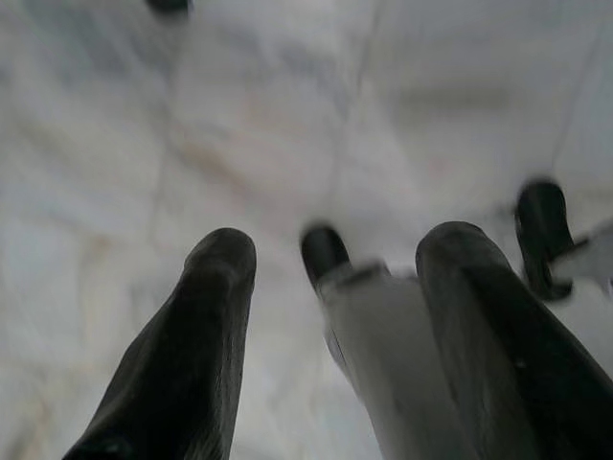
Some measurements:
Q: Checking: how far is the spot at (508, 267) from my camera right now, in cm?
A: Somewhere near 7.8 cm.
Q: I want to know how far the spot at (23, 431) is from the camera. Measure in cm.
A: Somewhere near 68.2 cm.
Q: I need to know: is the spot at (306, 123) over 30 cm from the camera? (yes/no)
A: Yes.
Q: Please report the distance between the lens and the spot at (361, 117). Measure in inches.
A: 23.2 in from the camera.
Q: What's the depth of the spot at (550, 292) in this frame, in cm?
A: Depth: 54.7 cm.
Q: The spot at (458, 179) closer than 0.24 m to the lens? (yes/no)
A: No.
